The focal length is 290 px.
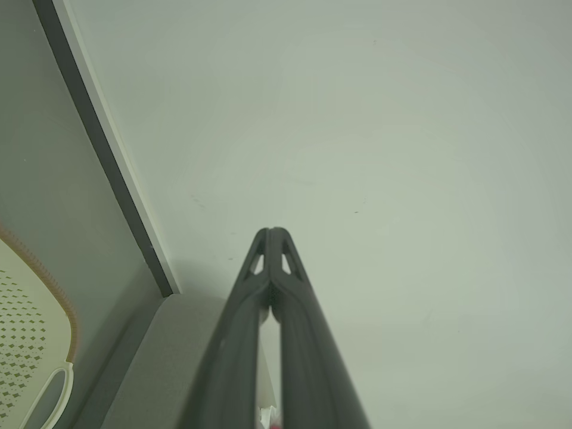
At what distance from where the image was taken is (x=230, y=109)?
58.4 centimetres

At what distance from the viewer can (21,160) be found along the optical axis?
0.473 meters

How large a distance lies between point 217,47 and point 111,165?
352 mm

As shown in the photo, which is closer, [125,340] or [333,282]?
[125,340]

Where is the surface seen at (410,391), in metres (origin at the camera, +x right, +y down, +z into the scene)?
(0.437, 0.618, 0.984)

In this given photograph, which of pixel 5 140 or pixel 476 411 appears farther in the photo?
pixel 476 411

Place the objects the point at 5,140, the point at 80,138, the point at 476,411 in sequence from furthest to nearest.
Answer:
1. the point at 476,411
2. the point at 80,138
3. the point at 5,140

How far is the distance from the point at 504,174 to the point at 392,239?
0.891ft

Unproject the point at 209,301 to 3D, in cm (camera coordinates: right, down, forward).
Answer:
(-23.3, 26.5, 85.8)

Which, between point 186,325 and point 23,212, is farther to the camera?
point 186,325

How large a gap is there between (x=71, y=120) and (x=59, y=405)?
1.776 ft

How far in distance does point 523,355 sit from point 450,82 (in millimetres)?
858

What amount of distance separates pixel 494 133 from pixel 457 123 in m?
0.080

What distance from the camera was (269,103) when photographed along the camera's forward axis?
580 mm

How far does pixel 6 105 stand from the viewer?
450 mm

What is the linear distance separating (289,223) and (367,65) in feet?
1.215

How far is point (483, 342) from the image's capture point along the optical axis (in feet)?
2.791

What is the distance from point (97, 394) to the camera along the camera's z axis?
22.20 inches

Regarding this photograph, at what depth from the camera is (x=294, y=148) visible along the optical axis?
627 millimetres

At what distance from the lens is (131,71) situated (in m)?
0.542

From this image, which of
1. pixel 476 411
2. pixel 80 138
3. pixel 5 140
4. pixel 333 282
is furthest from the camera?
pixel 476 411

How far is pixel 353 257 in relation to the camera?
2.520 feet

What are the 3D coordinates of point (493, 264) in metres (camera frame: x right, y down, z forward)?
(0.507, 0.122, 0.714)
